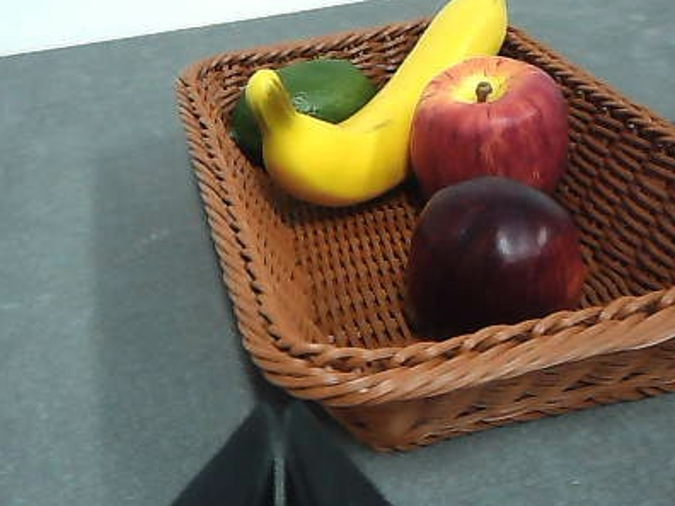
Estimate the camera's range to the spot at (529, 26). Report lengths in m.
From the lens, the spot at (529, 26) is about 0.637 m away.
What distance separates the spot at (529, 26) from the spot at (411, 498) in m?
As the crow flies, the spot at (529, 26) to the spot at (411, 498) is 0.481 m.
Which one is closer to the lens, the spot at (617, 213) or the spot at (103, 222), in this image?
Of the spot at (617, 213) and the spot at (103, 222), the shallower in depth is the spot at (617, 213).
